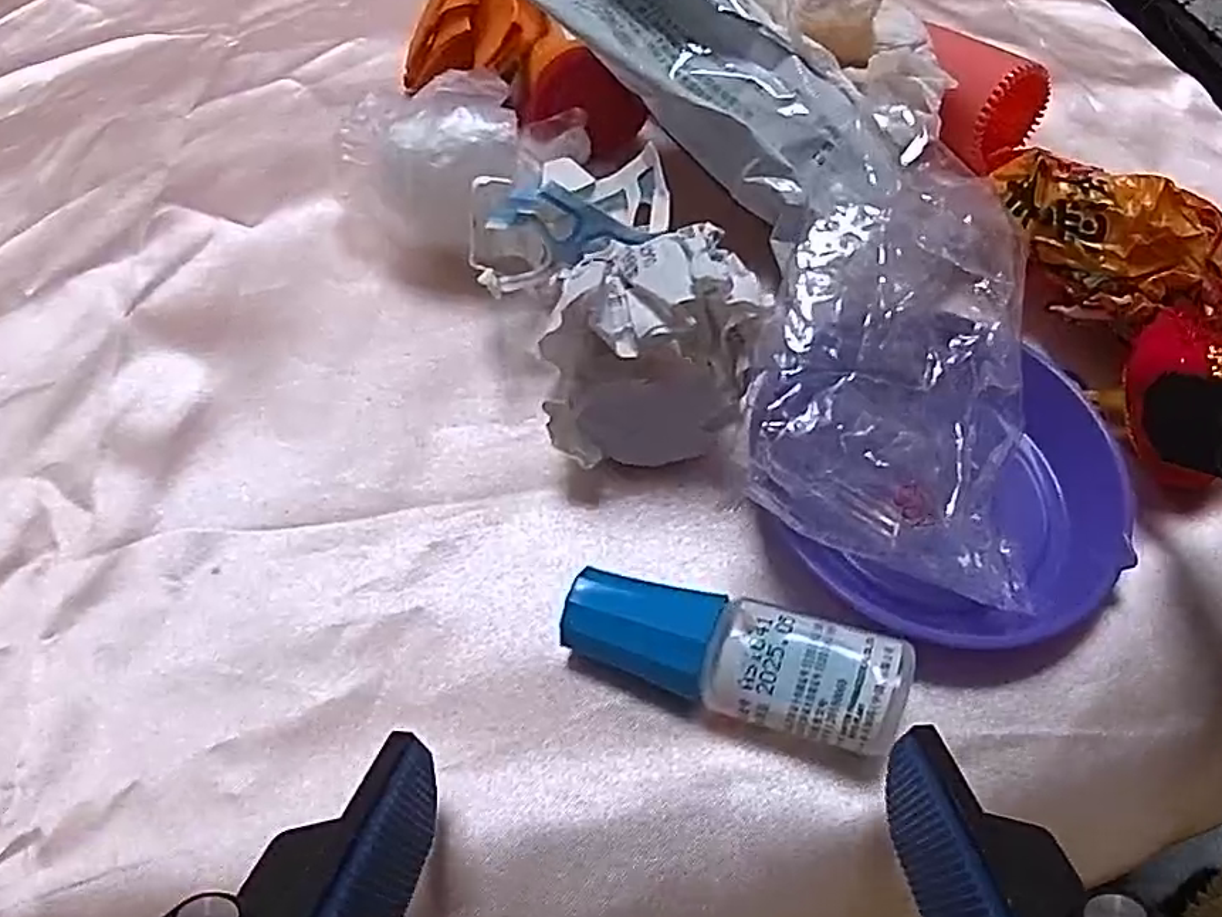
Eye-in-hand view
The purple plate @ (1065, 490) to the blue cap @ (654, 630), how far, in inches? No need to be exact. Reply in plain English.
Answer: Measured point to point, the purple plate @ (1065, 490) and the blue cap @ (654, 630) are 4 inches apart.
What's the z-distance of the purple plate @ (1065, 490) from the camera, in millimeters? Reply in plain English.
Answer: The purple plate @ (1065, 490) lies at roughly 165 millimeters from the camera.
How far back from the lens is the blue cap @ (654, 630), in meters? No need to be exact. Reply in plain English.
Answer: In camera coordinates, the blue cap @ (654, 630) has a depth of 0.14 meters.
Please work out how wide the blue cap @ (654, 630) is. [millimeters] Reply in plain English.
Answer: For the blue cap @ (654, 630), the width is 15 millimeters.
